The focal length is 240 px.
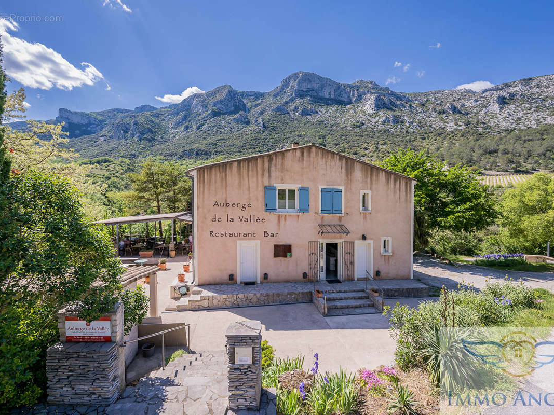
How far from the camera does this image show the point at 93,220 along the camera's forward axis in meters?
5.12

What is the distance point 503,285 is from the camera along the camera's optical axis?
8.59 m

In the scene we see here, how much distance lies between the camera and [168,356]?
260 inches

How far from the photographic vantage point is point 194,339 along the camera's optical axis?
7.62 m

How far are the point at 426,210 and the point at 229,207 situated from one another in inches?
600

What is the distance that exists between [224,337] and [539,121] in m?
85.4

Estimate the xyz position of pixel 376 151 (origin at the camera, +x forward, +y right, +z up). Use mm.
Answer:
(49436, 20905, 11824)

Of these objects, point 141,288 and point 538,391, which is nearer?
point 538,391

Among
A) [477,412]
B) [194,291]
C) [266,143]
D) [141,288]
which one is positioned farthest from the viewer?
[266,143]

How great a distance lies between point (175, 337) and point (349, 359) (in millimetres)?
5020

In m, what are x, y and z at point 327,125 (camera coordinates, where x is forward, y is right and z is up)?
(62.51, 13.31, 21.68)

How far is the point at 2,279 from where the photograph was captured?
12.5ft

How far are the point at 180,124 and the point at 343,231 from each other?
2808 inches

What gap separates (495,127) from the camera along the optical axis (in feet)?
192

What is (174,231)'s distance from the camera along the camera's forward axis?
20035mm

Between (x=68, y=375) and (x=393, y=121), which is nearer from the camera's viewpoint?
(x=68, y=375)

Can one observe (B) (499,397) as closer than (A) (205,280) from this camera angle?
Yes

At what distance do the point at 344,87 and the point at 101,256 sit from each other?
87.4 m

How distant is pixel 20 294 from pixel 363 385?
6.58 m

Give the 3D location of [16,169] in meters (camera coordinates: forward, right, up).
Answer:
(10.39, -10.91, 1.61)

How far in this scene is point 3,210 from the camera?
4139 mm

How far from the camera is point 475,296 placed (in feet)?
21.5

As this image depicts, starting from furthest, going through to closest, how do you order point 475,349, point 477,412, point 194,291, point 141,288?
point 194,291, point 141,288, point 475,349, point 477,412
